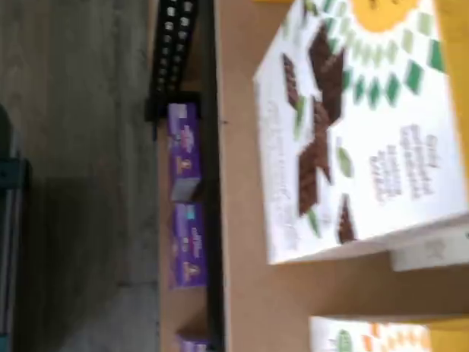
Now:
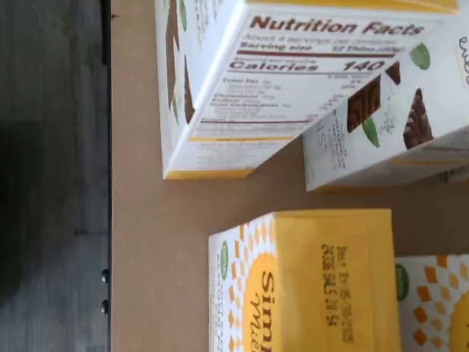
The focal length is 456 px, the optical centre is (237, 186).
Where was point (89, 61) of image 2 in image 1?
[132, 120]
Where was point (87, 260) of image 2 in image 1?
[129, 312]
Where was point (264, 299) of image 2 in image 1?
out of view
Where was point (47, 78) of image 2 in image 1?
[93, 137]
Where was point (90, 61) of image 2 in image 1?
[133, 120]
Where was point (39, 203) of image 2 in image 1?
[84, 256]
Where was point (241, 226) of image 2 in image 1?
[373, 324]
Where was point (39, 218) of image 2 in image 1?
[84, 271]
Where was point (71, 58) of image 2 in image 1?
[116, 118]
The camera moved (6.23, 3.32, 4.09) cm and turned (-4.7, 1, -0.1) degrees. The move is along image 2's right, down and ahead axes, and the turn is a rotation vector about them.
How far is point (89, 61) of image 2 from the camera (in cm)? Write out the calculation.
Match in image 1: (132, 120)
Lens distortion: small
Without the rotation = (132, 120) rotated by (4.7, -1, 0.1) degrees = (122, 81)
Parallax in x = 122 - 89 = 33 px
Pixels from centre = 122 - 237 = -115 px
Depth = (focal length × move right - pixels from centre × move ahead) / parallax = (456 × 6.23 - (-115) × 4.09) / 33 = (2840.88 - (-470.35)) / 33 = 3311.23 / 33 = 100.3 cm
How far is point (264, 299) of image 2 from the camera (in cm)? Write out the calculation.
Match in image 1: out of view, so can't triangulate
Estimated depth ≈ 16.2 cm
